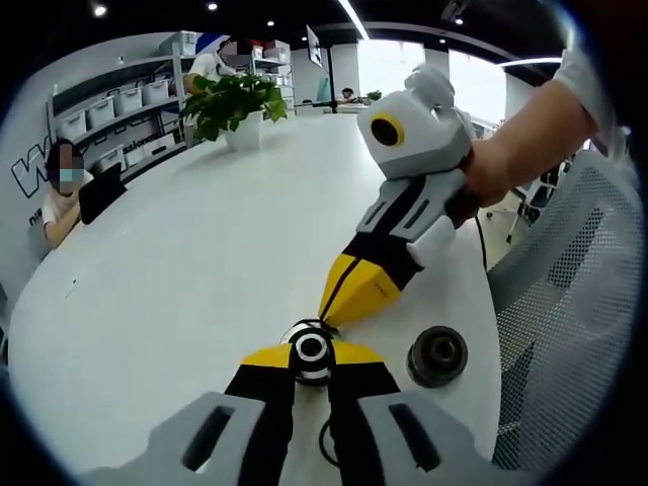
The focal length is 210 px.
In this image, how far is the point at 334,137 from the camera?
0.672m

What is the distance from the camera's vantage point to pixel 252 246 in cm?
23.5

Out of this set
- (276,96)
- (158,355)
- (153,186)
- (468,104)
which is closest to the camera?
(158,355)

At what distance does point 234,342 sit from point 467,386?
0.178m

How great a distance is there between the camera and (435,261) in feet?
0.651

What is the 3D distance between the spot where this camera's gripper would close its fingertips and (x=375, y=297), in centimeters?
4.2

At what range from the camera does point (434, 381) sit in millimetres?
101

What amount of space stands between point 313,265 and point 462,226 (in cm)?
20.6

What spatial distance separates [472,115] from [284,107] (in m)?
4.963

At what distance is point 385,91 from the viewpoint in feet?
12.467

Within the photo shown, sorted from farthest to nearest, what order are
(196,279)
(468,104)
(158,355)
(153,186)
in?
(468,104)
(153,186)
(196,279)
(158,355)

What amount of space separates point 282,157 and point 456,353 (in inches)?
20.88

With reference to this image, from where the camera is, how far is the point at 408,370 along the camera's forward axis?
0.118 metres

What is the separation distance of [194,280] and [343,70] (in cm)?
554.1

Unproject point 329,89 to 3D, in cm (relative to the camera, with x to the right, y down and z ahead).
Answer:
(7.8, -142.9, 156.8)

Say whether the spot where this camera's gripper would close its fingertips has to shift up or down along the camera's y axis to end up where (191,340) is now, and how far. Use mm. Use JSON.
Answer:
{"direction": "down", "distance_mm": 20}

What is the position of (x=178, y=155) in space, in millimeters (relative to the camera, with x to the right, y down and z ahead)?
(-723, -464, 841)

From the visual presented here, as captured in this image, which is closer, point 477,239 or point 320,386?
point 320,386

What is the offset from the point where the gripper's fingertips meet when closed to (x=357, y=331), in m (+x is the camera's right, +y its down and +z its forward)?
(0.024, 0.005, 0.034)

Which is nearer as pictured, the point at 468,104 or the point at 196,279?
the point at 196,279

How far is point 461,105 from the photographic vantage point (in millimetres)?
3248

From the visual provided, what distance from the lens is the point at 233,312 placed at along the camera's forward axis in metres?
0.167

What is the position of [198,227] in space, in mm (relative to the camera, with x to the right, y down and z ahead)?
(-179, -28, 278)

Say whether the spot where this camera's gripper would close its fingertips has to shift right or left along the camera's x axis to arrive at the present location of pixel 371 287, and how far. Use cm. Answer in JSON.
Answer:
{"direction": "right", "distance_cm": 2.7}

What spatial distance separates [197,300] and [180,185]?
1.343ft

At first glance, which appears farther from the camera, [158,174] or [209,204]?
[158,174]

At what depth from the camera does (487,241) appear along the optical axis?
1318 mm
